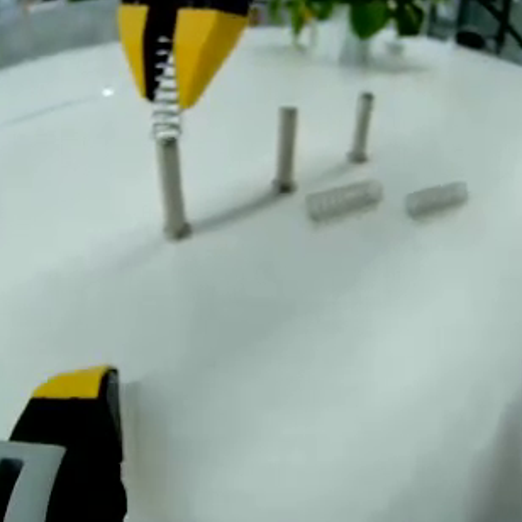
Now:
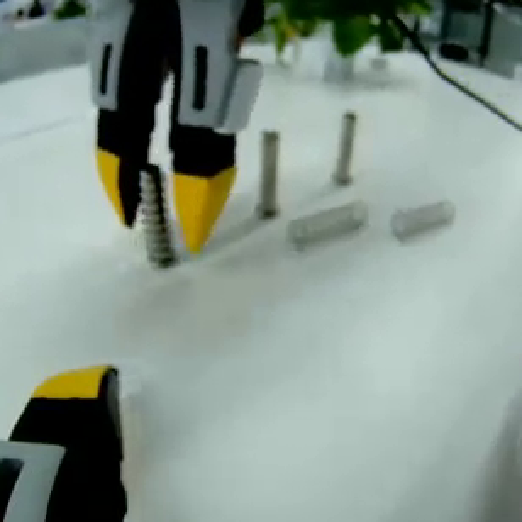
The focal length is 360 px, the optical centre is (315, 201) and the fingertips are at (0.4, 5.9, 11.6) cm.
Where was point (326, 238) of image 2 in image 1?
[340, 214]
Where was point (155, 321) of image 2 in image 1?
[164, 305]
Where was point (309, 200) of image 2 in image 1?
[325, 176]
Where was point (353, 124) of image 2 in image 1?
[370, 104]
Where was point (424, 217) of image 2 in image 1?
[438, 197]
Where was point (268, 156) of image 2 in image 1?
[287, 131]
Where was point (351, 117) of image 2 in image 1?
[368, 97]
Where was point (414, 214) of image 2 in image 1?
[428, 194]
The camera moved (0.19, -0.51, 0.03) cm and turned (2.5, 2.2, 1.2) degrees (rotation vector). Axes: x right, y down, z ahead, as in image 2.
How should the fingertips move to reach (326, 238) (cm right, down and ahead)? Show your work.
Same point in image 1: (340, 214)
Lens distortion: small
Corrected for the turn = (340, 214) rotated by (-2.5, -2.2, -1.2) degrees = (327, 229)
Parallax in y = 229 − 238 = -9 px, too small to triangulate
Depth ≈ 22.8 cm
Right of the camera = (x − centre x) × depth / focal length = (326 − 315) × 22.8 / 360 = 0.7 cm
Down from the camera = (y − centre y) × depth / focal length = (238 − 201) × 22.8 / 360 = 2.3 cm
Offset = (right, down, depth) − fingertips = (0.7, 2.3, 22.8) − (0.4, 5.9, 11.6) = (0.3, -3.6, 11.2) cm
Would the fingertips close on that exact spot? no
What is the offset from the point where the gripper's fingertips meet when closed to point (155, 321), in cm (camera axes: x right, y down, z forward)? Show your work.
Same point in image 1: (164, 305)
Lens distortion: too large to triangulate
Depth ≈ 15.4 cm
Right of the camera ≈ -7.7 cm
Down from the camera ≈ 5.8 cm
Offset = (right, down, depth) − fingertips = (-7.7, 5.8, 15.4) − (0.4, 5.9, 11.6) = (-8.1, -0.1, 3.8) cm
Would the fingertips close on that exact spot? no
